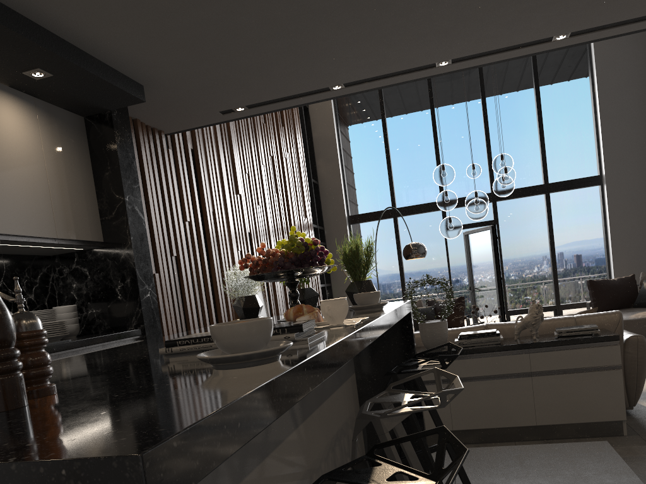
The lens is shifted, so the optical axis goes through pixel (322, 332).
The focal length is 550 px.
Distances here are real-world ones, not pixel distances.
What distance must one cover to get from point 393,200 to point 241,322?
945 centimetres

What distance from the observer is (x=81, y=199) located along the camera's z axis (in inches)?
135

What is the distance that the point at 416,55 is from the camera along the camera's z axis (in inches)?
138

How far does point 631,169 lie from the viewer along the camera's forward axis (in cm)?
878

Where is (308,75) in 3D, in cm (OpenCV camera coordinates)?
(-10, -167, 360)

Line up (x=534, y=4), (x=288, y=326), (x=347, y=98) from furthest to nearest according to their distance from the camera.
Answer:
(x=347, y=98) > (x=534, y=4) > (x=288, y=326)

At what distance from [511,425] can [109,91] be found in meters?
3.38

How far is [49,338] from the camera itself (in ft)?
10.5

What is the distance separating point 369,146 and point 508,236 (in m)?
2.95

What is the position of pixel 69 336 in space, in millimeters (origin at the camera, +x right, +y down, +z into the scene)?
(-1618, 32, 3527)

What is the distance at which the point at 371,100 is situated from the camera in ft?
32.4

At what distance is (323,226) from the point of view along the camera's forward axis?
33.0 ft

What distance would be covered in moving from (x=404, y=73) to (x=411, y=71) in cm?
5

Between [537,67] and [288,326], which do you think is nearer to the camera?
[288,326]

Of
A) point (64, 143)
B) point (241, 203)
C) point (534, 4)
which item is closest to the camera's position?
point (534, 4)

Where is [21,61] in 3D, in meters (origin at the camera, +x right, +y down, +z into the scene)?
(-1.47, -1.32, 2.70)

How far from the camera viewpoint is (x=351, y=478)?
3.23 feet

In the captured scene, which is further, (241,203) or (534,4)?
(241,203)

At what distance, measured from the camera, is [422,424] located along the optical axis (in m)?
2.58

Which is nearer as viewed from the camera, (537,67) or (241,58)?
(241,58)

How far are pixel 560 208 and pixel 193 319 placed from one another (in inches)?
286

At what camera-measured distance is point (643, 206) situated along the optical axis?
8793 millimetres

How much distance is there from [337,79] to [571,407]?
9.04 feet
